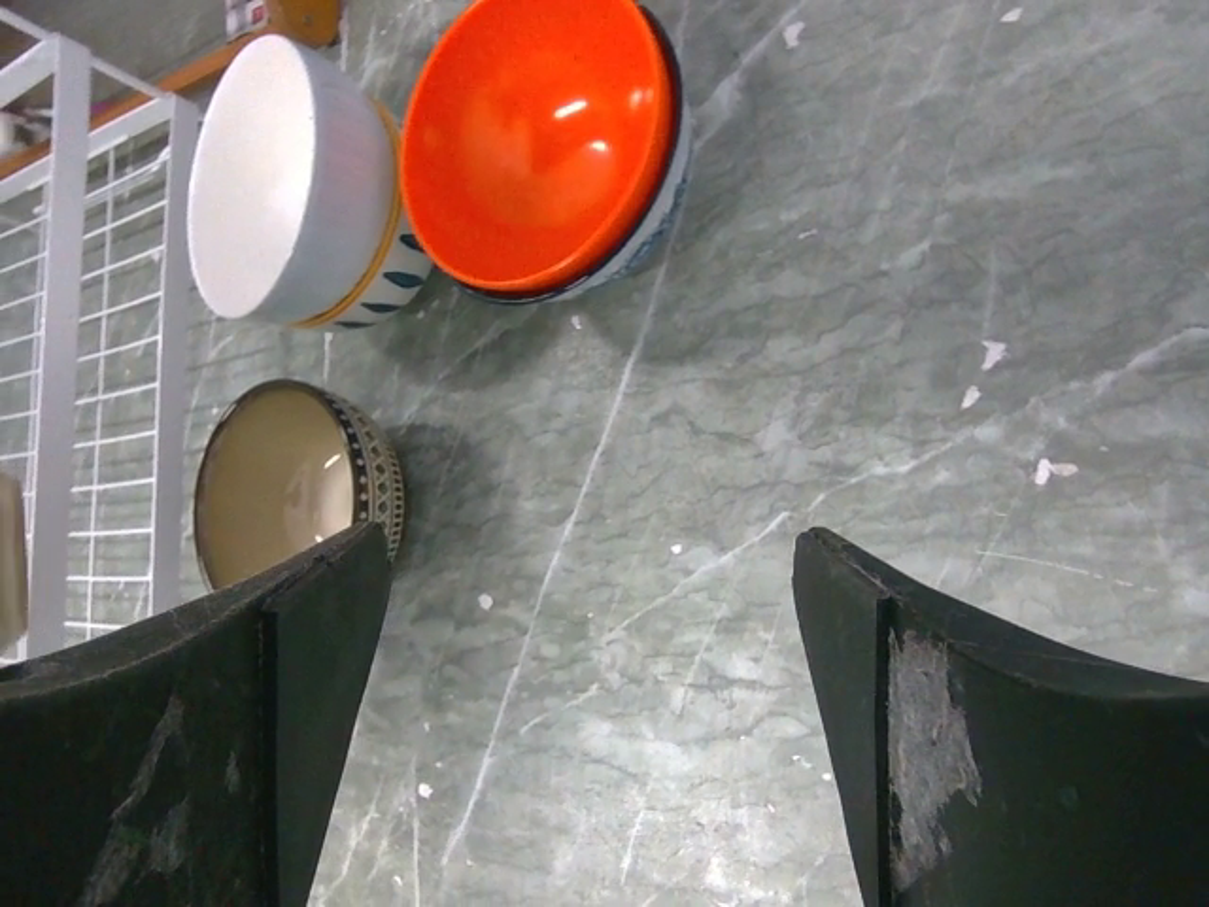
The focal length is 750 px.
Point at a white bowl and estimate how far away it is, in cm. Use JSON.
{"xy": [291, 188], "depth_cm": 28.8}
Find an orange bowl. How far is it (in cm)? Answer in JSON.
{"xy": [539, 114], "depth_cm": 28.5}
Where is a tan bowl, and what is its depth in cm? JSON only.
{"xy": [299, 467], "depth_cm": 36.8}
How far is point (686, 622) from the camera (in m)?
0.29
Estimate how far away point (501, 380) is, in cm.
34.2
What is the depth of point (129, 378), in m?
0.50
